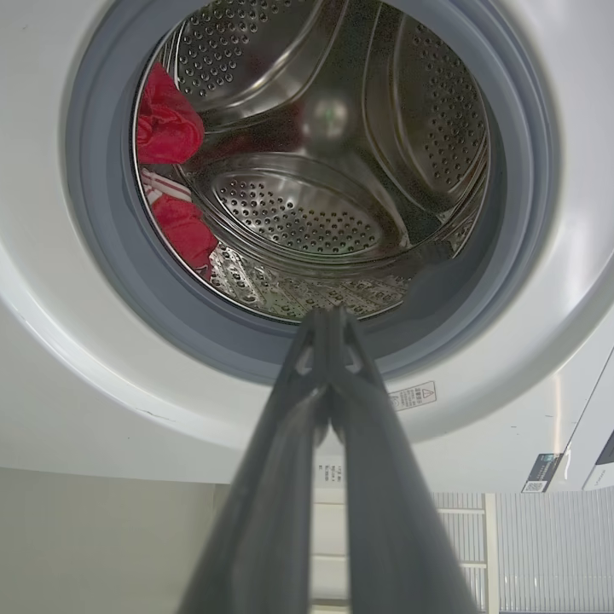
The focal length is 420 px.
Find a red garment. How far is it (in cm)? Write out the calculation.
Position in the image: (170, 124)
Endpoints: (169, 76), (169, 163)
Apparent size = 163 - 76 = 87 px
Actual size: about 9.5 cm
Depth = focal length * actual size / apparent size = 420 * 9.5 / 87 = 45.9 cm
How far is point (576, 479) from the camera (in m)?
0.44
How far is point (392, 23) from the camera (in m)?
0.55
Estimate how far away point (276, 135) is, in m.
0.65
